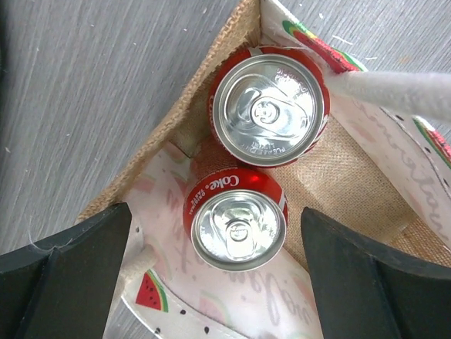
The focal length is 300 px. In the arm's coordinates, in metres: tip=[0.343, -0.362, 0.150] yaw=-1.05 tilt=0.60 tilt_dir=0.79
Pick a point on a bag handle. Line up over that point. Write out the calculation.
Bag handle: pixel (433, 96)
Going straight down, the gripper lands at: (220, 198)
Gap right in the image ≈ 0.058 m
Gap up in the image ≈ 0.059 m
Image right, in the arm's axes = (cos(yaw), sin(yaw)) = (cos(-1.05), sin(-1.05)) = (0.498, -0.867)
Image up, in the arm's axes = (-sin(yaw), cos(yaw)) = (0.867, 0.498)
Move = gap right × image right + gap up × image up = 0.058 × (0.498, -0.867) + 0.059 × (0.867, 0.498) = (0.080, -0.021) m
Goal = tip + move = (0.343, -0.362) + (0.080, -0.021) = (0.423, -0.383) m
Length of the move = √(0.080² + (-0.021)²) = 0.083 m
Lined up to begin with (within 0.02 m)? 0.083 ≥ 0.02, so no
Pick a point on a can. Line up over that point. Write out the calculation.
Can: pixel (269, 101)
Going straight down, the gripper lands at: (220, 198)
Gap right in the image ≈ 0.024 m
Gap up in the image ≈ 0.052 m
Image right, in the arm's axes = (cos(yaw), sin(yaw)) = (cos(-1.05), sin(-1.05)) = (0.498, -0.867)
Image up, in the arm's axes = (-sin(yaw), cos(yaw)) = (0.867, 0.498)
Move = gap right × image right + gap up × image up = 0.024 × (0.498, -0.867) + 0.052 × (0.867, 0.498) = (0.057, 0.005) m
Goal = tip + move = (0.343, -0.362) + (0.057, 0.005) = (0.400, -0.357) m
Length of the move = √(0.057² + 0.005²) = 0.057 m
Lined up to begin with (within 0.02 m)? 0.057 ≥ 0.02, so no
